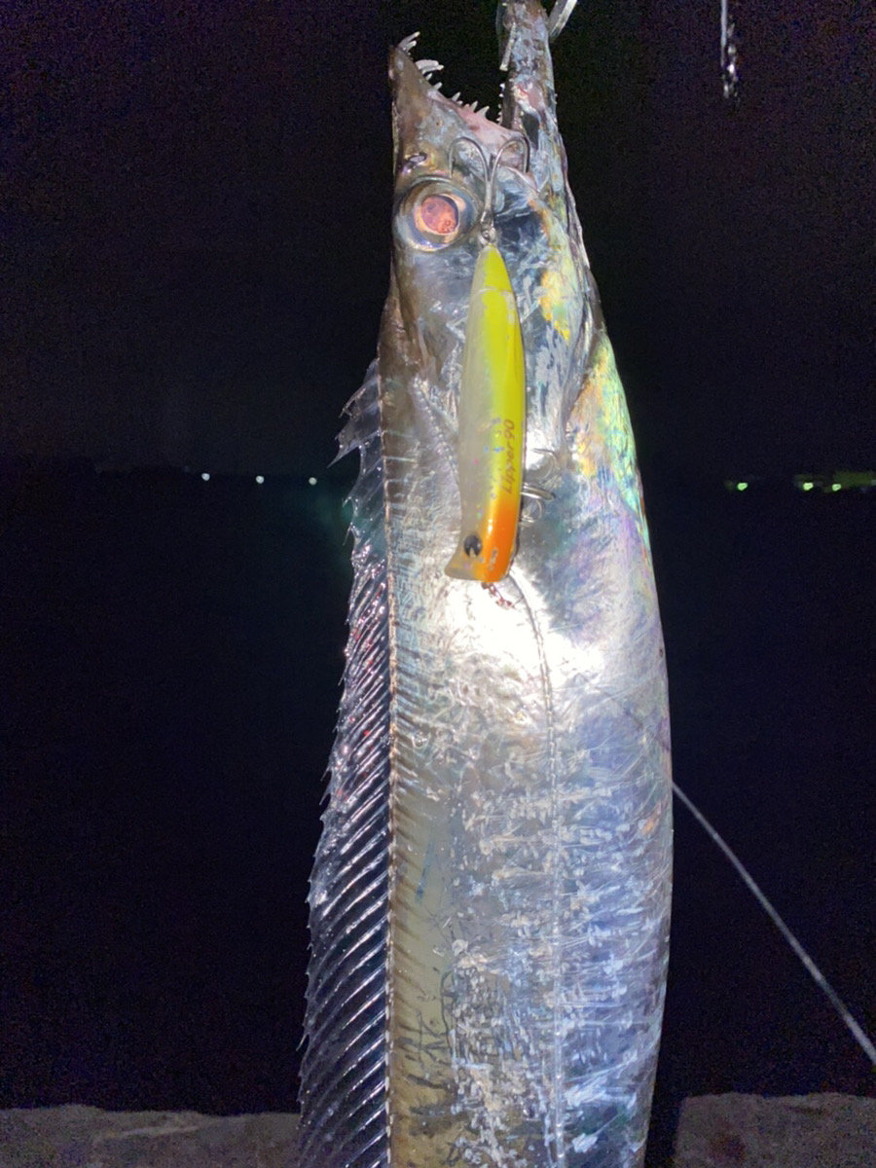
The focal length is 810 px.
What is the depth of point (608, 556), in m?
0.186
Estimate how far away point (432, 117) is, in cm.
19.2
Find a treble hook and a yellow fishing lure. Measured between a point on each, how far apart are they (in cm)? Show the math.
Treble hook: at (490, 175), depth ≈ 18.5 cm
Yellow fishing lure: at (490, 422), depth ≈ 15.5 cm
Difference in the image plane ≈ 6.3 cm
Depth difference = 18.5 − 15.5 = 3.0 cm
Straight-line distance = √(difference in the image plane² + depth difference²) = √(6.3² + 3.0²) = 7.0 cm
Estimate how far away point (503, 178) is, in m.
0.186
